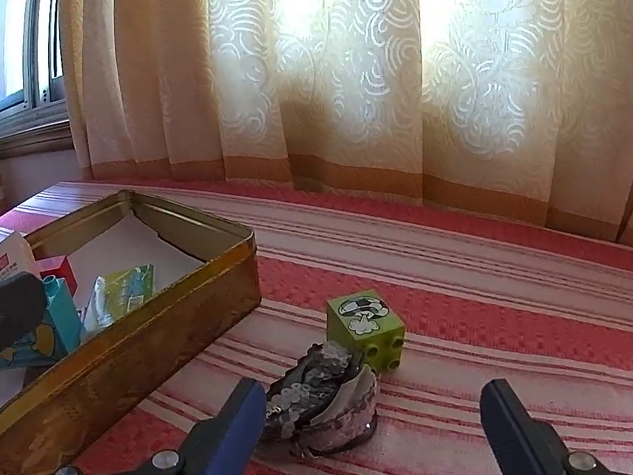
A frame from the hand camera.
Question: Which of the image's two halves, right or left, should you print if you want the part of the gold tin seen at (84, 393) in the print?
Answer: left

Question: Would the gold tin seen at (84, 393) be cut away before the middle if you cropped the photo bit by bit from its right side?
Answer: no

